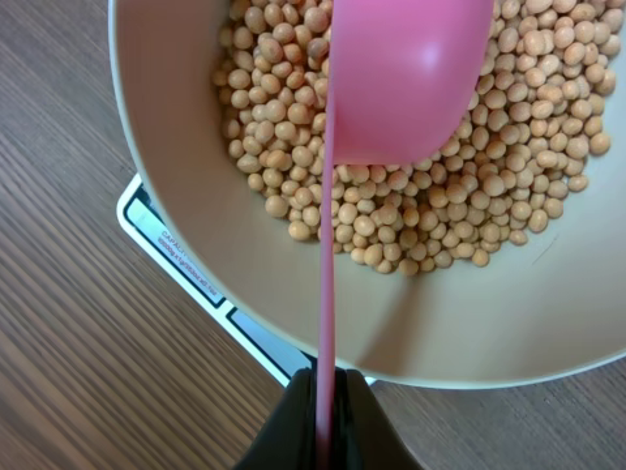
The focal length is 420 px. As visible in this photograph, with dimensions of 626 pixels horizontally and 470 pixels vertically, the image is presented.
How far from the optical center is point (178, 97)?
0.411 ft

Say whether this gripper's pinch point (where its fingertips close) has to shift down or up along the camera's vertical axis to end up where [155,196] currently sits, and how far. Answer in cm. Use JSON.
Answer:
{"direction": "up", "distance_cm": 4.5}

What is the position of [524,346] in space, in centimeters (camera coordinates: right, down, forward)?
(5.8, 3.0, 11.2)

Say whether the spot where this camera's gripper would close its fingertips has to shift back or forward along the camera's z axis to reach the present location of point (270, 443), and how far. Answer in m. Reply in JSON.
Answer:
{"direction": "back", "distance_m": 0.033}

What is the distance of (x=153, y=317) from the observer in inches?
9.40

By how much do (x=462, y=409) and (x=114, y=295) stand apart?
198 millimetres

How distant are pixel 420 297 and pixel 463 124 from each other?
0.199 ft

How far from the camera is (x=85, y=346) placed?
0.251 metres

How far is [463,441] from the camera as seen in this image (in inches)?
8.54

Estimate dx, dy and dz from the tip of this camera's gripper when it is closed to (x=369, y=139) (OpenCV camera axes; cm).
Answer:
(1.0, -5.8, 0.7)

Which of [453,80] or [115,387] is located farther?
[115,387]

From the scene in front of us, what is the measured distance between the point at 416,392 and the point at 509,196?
120mm

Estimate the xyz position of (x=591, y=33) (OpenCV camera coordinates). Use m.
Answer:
(0.089, -0.064, 0.129)

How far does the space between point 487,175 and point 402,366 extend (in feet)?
0.233

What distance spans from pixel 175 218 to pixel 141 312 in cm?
14.6

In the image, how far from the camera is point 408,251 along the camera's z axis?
15.3 cm

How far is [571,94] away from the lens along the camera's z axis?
134mm

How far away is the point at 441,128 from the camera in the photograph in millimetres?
97

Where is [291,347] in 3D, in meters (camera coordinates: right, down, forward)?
(-0.010, 0.055, 0.208)

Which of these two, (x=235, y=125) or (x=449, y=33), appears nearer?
(x=449, y=33)

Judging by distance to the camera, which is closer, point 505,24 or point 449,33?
point 449,33

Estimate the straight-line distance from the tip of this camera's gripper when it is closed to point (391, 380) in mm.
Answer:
22

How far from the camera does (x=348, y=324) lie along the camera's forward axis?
0.126 metres

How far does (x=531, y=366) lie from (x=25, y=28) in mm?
274

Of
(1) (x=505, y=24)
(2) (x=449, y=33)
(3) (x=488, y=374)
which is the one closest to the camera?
(2) (x=449, y=33)

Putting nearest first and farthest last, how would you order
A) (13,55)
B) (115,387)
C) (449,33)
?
(449,33), (13,55), (115,387)

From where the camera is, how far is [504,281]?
141mm
